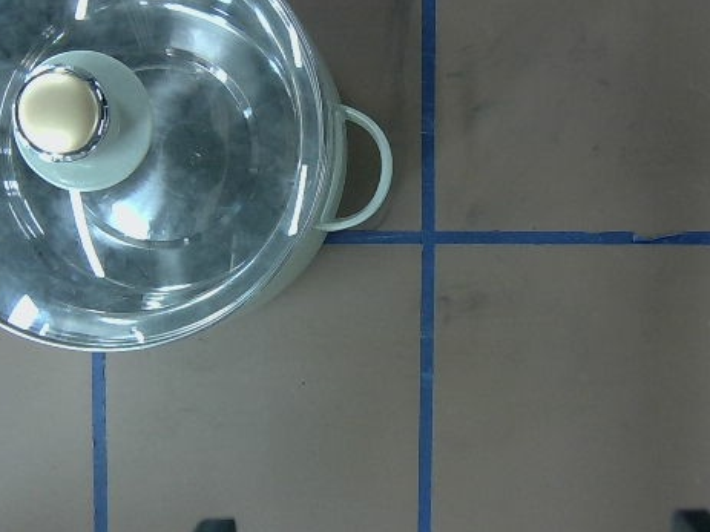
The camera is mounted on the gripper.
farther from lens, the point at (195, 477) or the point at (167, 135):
point at (195, 477)
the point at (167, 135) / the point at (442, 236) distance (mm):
209
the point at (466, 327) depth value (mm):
526
